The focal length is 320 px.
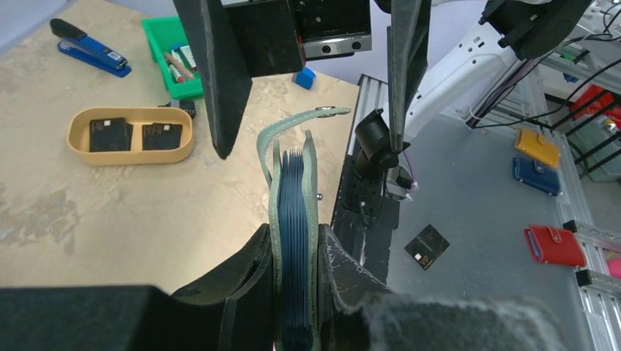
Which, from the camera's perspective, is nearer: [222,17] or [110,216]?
[222,17]

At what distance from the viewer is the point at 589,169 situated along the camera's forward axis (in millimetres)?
2158

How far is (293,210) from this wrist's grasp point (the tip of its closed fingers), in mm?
38

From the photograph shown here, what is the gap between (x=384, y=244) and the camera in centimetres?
56.5

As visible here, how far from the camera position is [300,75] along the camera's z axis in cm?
72.5

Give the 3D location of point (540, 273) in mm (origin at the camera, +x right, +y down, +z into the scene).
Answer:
(445, 187, 614)

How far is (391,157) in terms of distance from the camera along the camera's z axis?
20.66 inches

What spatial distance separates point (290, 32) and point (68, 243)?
0.472 meters

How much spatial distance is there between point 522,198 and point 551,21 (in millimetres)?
463

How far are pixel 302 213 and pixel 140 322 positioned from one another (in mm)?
82

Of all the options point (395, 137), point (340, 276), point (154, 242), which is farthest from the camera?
point (154, 242)

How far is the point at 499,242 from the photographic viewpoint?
63.1 cm

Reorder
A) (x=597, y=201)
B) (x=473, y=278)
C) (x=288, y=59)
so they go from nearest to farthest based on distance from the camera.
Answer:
(x=288, y=59), (x=473, y=278), (x=597, y=201)

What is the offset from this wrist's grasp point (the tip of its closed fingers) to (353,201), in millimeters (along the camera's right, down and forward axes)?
(80, 18, 449)

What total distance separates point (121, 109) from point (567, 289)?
90.7 cm

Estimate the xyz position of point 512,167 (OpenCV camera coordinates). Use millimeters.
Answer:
(482, -26, 761)

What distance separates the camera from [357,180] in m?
0.623

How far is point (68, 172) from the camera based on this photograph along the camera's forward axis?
0.512 m

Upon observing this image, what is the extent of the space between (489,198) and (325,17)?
63.5cm

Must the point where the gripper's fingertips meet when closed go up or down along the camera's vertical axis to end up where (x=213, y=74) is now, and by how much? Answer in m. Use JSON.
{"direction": "up", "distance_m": 0.080}

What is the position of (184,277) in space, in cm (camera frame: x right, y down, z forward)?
(-19.6, 14.8, 46.9)

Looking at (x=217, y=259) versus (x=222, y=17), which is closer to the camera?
(x=222, y=17)

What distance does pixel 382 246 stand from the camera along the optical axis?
0.561 metres

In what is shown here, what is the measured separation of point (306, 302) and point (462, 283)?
0.547 metres

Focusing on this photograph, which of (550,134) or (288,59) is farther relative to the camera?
(550,134)

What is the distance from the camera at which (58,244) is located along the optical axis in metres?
0.453

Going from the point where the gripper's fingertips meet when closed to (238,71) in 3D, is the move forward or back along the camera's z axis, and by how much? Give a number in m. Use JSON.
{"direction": "forward", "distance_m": 0.051}
